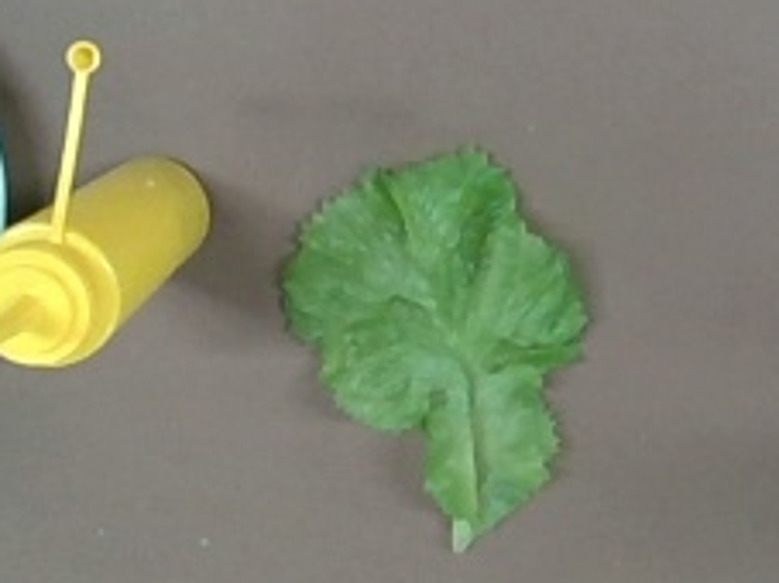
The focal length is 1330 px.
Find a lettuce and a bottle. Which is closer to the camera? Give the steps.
Lettuce: pixel (444, 317), depth ≈ 55.1 cm
Bottle: pixel (90, 265), depth ≈ 41.1 cm
Compare the depths: 41.1 < 55.1
Closer: bottle
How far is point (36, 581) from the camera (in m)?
0.592
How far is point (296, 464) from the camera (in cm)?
57.8
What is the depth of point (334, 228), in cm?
55.2
